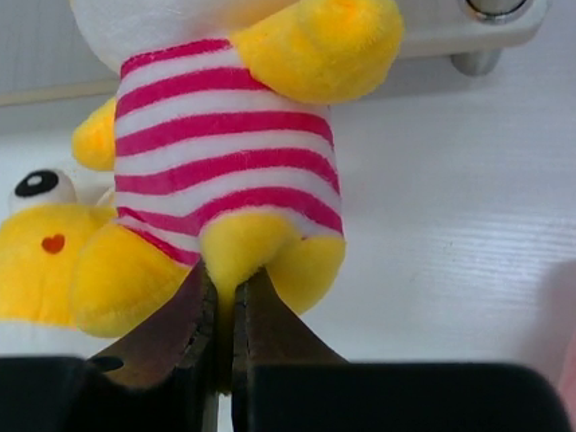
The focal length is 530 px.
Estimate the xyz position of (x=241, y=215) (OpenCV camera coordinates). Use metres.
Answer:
(-0.012, 0.000, 0.133)

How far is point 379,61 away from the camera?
0.132 metres

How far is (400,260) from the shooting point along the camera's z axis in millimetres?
289

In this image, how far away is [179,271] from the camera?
0.504 feet

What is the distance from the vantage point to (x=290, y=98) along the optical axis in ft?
0.468

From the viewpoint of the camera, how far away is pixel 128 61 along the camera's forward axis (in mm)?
156

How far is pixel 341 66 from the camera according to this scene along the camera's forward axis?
131mm

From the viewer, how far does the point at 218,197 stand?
0.450 feet

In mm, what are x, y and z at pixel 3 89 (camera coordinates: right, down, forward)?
(-159, -71, 281)

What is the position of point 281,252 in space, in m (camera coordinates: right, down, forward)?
(-0.002, 0.009, 0.136)

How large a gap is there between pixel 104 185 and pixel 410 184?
18.8 centimetres

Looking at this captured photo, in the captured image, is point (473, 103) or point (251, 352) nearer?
point (251, 352)

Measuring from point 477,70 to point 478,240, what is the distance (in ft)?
0.300

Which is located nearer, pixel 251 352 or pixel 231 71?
pixel 251 352

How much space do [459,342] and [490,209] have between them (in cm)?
7.0

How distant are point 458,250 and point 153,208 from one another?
18.5 cm

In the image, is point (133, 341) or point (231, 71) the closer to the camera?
point (133, 341)

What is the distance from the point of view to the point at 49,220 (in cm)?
26.0

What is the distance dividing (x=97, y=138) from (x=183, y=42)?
0.064 m

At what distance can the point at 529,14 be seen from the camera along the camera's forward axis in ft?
0.750

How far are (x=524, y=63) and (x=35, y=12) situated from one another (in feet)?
0.892

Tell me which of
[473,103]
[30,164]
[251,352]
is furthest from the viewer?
[30,164]

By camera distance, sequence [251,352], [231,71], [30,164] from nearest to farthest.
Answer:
[251,352], [231,71], [30,164]
